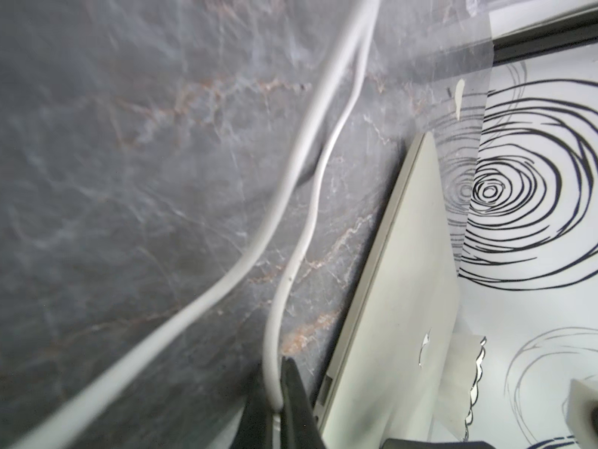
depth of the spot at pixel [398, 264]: 6.5 inches
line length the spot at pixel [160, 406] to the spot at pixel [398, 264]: 5.7 inches
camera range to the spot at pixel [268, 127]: 3.1 inches
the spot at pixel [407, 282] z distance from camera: 7.3 inches
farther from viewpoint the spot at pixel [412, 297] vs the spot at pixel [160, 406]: the spot at pixel [412, 297]
